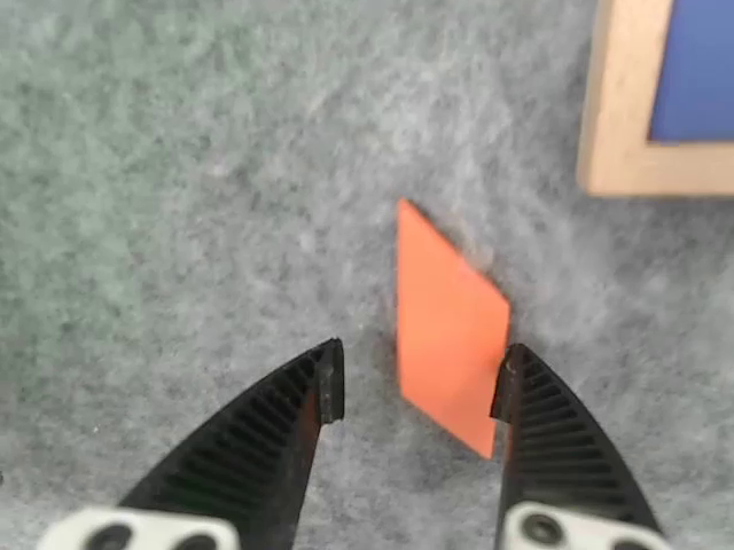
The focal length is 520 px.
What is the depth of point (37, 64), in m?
0.107
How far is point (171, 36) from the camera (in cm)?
10.3
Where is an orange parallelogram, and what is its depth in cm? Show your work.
Position in the image: (450, 327)
Endpoints: (396, 328), (509, 328)
Apparent size = 509 - 396 = 113 px
Actual size ≈ 2.7 cm
Distance = focal length × actual size / apparent size = 520 × 2.7 / 113 = 12.4 cm
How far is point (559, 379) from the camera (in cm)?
10.9
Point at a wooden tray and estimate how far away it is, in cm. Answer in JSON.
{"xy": [619, 115], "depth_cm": 9.7}
